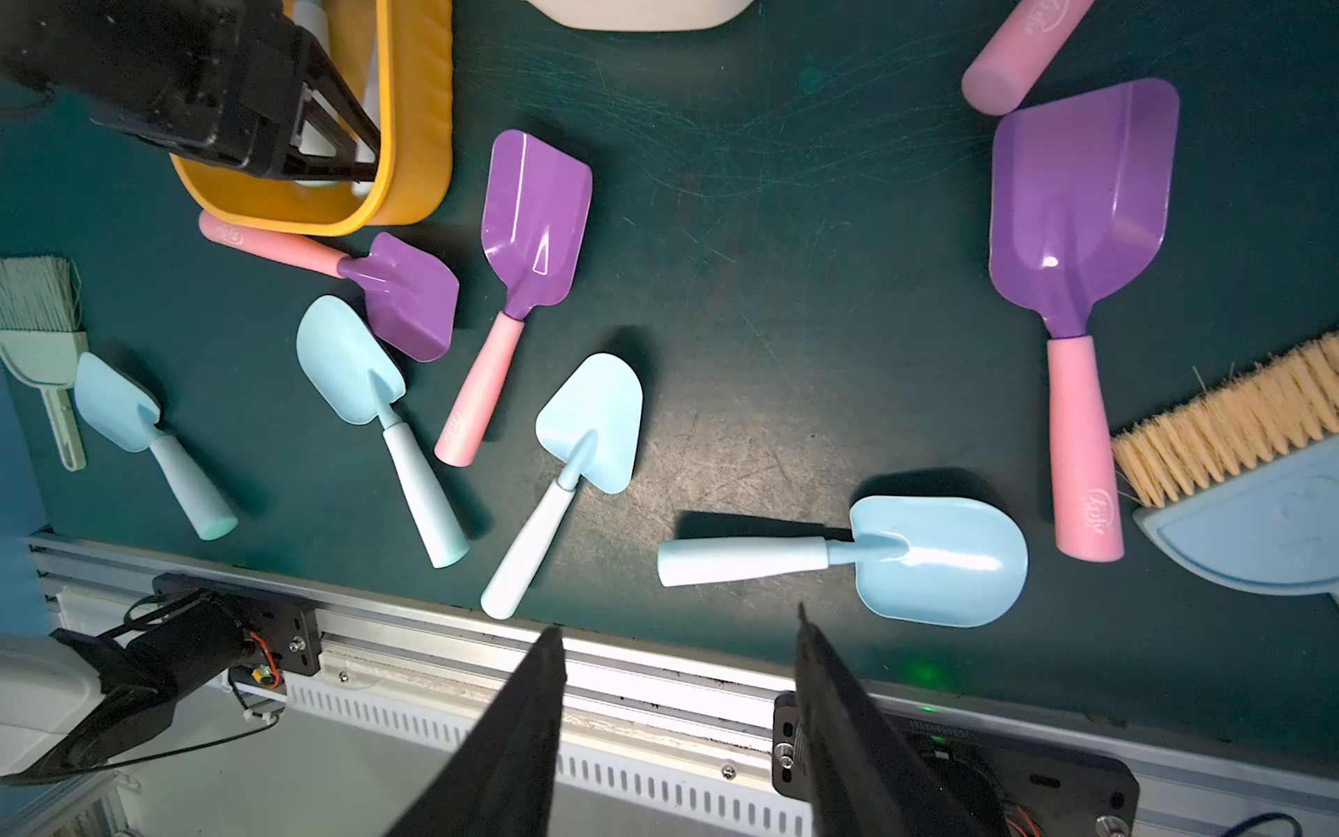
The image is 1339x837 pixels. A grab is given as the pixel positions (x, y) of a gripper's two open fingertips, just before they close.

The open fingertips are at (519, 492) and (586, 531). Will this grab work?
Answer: Yes

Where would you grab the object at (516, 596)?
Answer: [[538, 473], [591, 498]]

